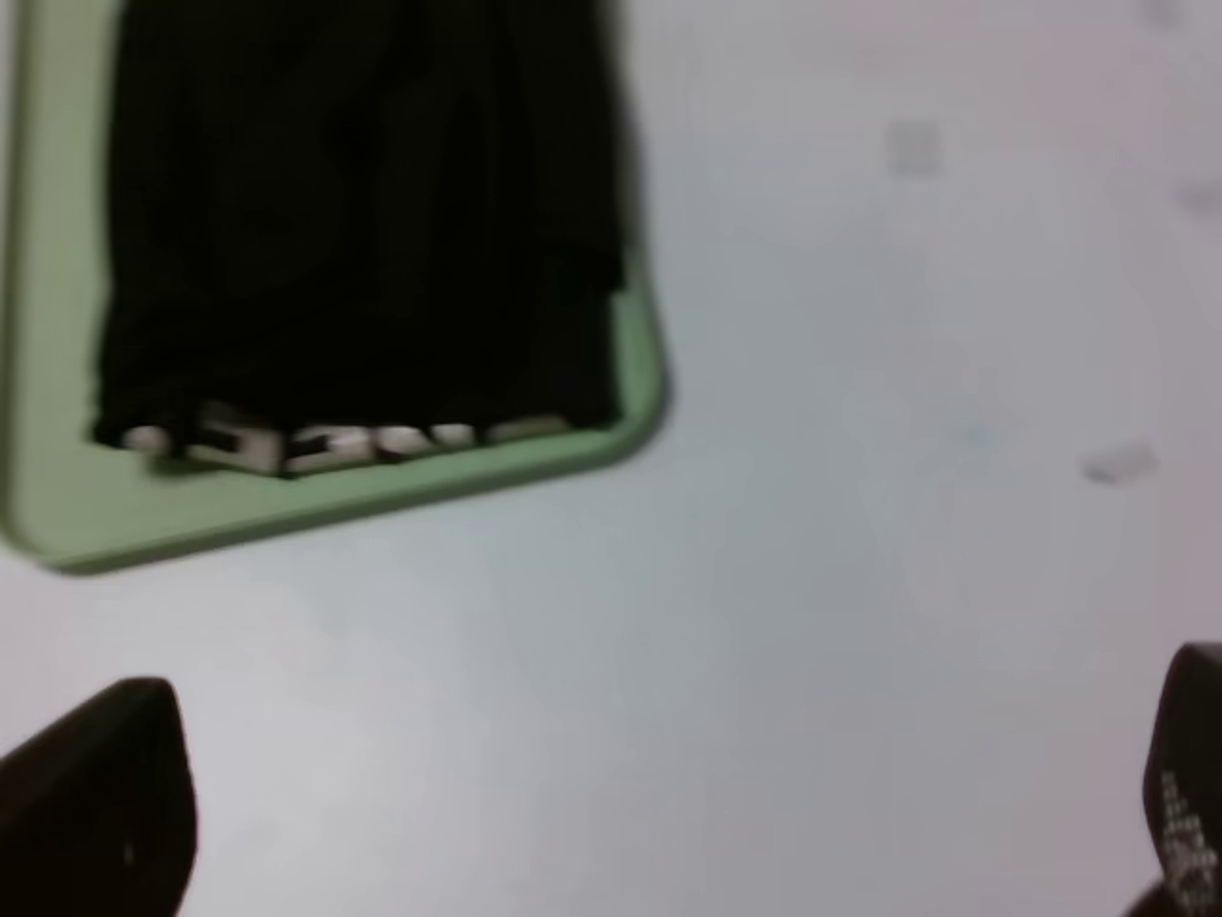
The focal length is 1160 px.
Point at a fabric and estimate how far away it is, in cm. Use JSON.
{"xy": [363, 191], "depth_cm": 44.1}
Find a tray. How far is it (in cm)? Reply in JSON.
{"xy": [83, 507], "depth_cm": 45.3}
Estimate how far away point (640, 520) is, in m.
0.437
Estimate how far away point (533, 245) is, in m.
0.461
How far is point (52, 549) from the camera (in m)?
0.447
